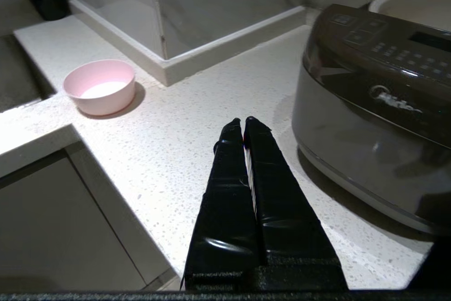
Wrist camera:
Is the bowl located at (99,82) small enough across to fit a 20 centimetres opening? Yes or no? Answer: Yes
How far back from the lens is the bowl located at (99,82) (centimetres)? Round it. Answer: 53
